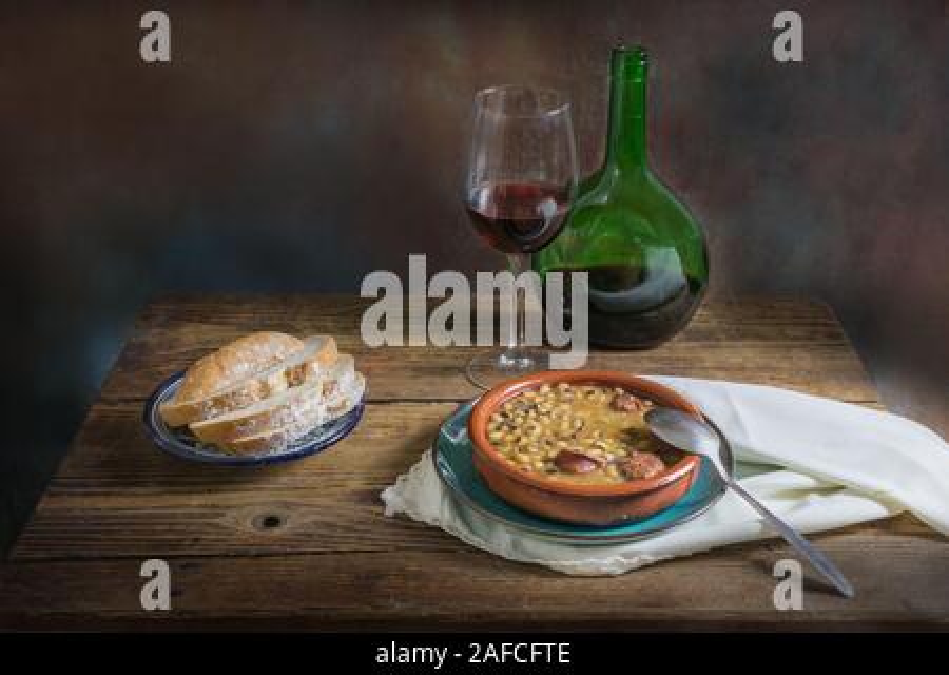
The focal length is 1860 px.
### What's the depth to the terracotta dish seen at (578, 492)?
1.14 m

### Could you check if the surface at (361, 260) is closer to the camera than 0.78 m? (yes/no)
no

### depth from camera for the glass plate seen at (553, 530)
1.16 m

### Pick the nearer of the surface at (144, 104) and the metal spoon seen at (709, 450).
the metal spoon seen at (709, 450)

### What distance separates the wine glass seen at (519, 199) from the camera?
1.33 m

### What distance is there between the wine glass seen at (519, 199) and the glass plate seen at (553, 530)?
0.28 m

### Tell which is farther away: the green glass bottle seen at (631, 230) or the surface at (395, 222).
the surface at (395, 222)

